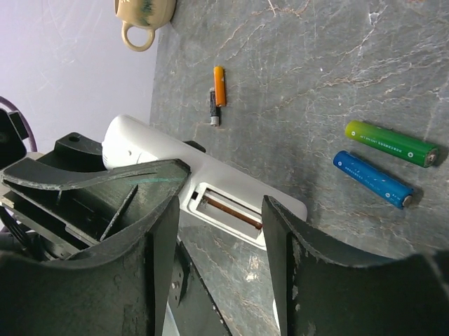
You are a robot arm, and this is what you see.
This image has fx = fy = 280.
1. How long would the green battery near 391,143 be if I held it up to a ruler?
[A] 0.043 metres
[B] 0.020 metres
[A] 0.043 metres
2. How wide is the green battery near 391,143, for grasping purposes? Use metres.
0.011 metres
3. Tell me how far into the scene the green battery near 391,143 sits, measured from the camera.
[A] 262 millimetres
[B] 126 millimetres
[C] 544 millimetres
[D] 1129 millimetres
[B] 126 millimetres
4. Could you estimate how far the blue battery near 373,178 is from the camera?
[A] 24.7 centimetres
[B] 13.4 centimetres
[B] 13.4 centimetres
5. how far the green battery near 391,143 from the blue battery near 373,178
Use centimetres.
1.9 centimetres
